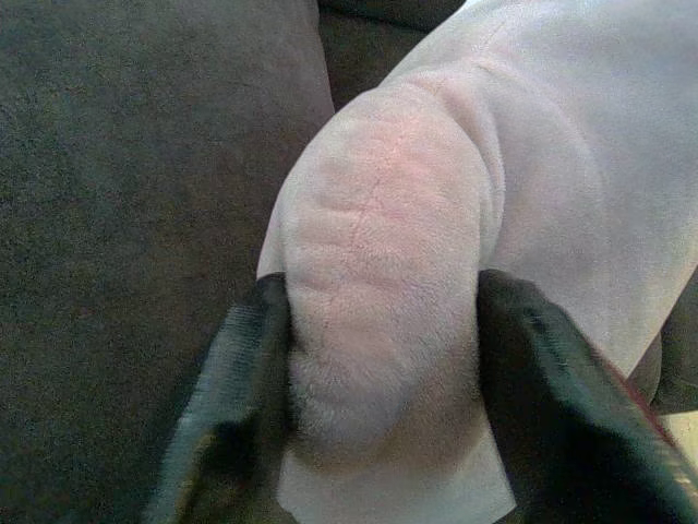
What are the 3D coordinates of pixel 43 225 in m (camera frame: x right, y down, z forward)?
(-0.121, -0.013, 0.170)

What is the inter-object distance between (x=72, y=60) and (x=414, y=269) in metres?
0.22

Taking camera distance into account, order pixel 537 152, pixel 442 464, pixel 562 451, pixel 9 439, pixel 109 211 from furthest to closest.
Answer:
pixel 109 211 → pixel 9 439 → pixel 537 152 → pixel 442 464 → pixel 562 451

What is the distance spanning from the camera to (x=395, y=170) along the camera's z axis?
8.6 centimetres

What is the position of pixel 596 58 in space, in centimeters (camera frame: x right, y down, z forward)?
(7.8, -6.5, 14.2)

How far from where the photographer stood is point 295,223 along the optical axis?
0.09 metres

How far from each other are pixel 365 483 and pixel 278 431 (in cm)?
2.5

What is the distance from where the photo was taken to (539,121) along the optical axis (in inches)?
4.83

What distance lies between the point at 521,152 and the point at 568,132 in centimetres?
2.1

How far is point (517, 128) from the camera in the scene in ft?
0.39

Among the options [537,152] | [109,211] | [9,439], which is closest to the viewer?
[537,152]

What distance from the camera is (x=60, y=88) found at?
20.4 cm

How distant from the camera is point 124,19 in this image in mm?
234

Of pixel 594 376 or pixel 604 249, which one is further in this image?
pixel 604 249

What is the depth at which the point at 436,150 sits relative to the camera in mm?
92

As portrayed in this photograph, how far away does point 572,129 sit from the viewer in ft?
0.42

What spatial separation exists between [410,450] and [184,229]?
0.15 m

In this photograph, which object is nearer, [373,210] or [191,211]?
[373,210]

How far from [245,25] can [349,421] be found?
0.29m

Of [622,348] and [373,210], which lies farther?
[622,348]

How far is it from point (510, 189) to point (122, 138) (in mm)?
177

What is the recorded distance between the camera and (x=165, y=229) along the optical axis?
0.19m

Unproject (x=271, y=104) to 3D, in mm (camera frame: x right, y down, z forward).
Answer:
(-50, -93, 265)
